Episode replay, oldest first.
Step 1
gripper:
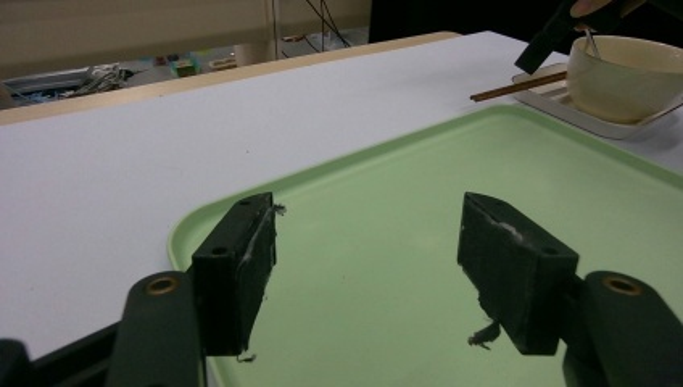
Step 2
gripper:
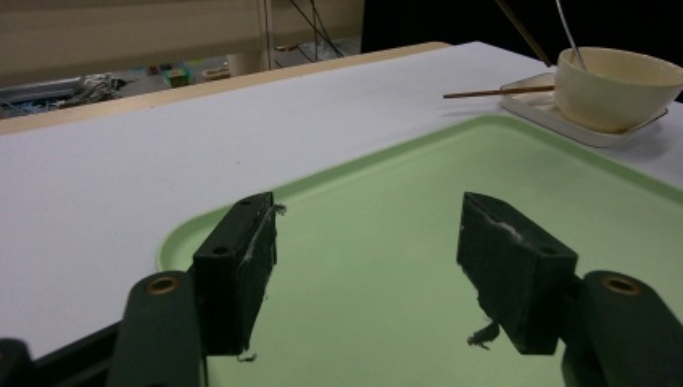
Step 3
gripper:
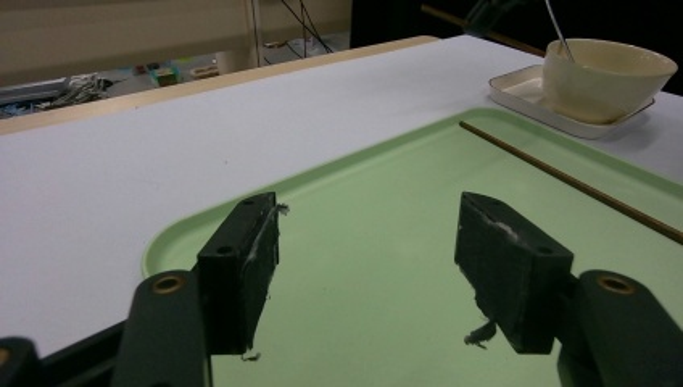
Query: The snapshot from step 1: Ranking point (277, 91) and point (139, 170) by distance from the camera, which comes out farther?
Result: point (277, 91)
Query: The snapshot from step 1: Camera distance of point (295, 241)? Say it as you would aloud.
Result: twenty-three centimetres
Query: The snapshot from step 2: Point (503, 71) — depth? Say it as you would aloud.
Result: fifty-four centimetres
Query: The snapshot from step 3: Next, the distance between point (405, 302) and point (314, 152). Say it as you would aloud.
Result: eighteen centimetres
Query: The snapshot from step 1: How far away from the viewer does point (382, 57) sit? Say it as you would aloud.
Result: fifty-three centimetres
